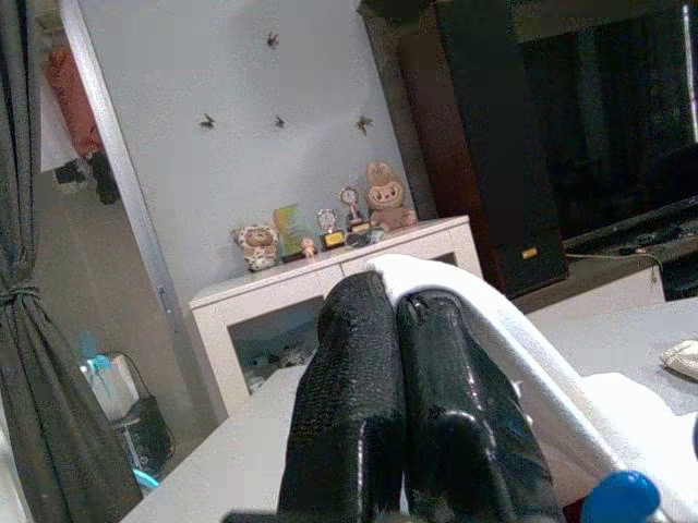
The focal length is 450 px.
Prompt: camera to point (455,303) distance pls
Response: Looks like 8.3 centimetres.

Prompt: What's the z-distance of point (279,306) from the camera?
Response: It's 104.8 centimetres away.

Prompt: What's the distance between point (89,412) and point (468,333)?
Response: Looks like 132.7 centimetres.

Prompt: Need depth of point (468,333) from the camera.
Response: The camera is 7.4 centimetres from point (468,333).

